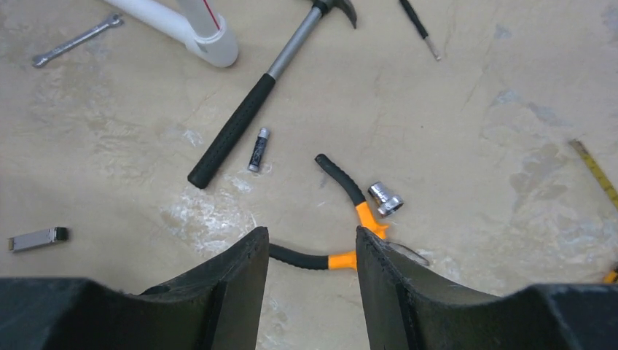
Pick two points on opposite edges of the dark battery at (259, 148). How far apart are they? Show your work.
Physical span ≈ 4.3 cm
Edge pixels: (252, 170), (266, 128)
Span in pixels = sqrt((266 - 252)^2 + (170 - 128)^2) = 44 px
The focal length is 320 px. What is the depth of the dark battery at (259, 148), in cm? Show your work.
Depth = focal length * physical span / span in pixels = 320 * 4.3 / 44 = 31.3 cm
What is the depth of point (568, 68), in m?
0.30
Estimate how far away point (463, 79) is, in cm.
30.8
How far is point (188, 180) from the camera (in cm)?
29.4
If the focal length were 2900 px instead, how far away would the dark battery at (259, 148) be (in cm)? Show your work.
Depth = focal length * physical span / span in pixels = 2900 * 4.3 / 44 = 283.4 cm
